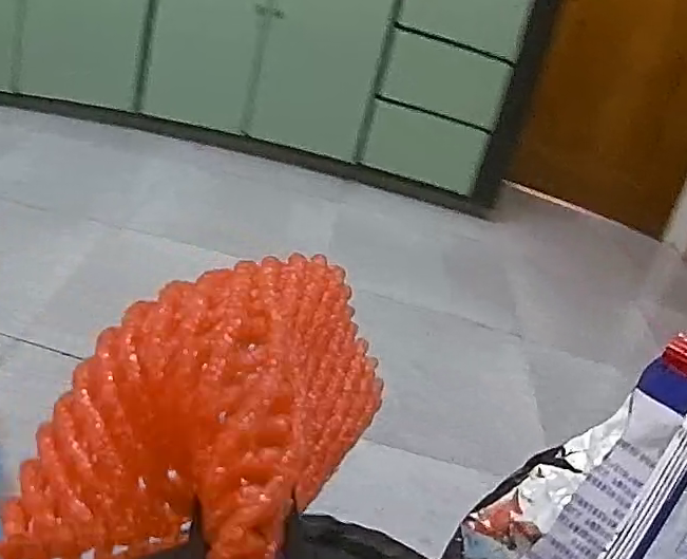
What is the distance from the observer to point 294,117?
193.6 cm

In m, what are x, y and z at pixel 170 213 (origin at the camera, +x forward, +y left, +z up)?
(1.513, 0.409, 0.161)

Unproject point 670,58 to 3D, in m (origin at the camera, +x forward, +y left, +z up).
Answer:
(2.237, -1.308, 0.885)

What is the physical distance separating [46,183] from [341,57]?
2.970ft

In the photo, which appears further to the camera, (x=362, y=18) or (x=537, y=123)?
(x=537, y=123)

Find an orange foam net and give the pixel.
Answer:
[209, 426]

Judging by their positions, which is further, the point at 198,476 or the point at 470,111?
the point at 470,111

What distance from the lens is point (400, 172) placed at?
6.545 ft

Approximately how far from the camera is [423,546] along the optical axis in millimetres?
854

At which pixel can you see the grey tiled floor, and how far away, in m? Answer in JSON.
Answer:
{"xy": [241, 183], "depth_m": 1.784}

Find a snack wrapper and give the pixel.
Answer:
[642,553]

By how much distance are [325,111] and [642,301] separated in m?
1.12

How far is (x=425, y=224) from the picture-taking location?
1864 millimetres

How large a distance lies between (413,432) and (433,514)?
0.581 ft

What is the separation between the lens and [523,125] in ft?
6.21

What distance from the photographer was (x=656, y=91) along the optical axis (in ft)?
7.57

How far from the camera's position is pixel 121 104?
76.57 inches

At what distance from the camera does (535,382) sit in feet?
4.30

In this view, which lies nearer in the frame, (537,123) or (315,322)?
(315,322)

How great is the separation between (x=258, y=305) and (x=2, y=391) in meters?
0.91
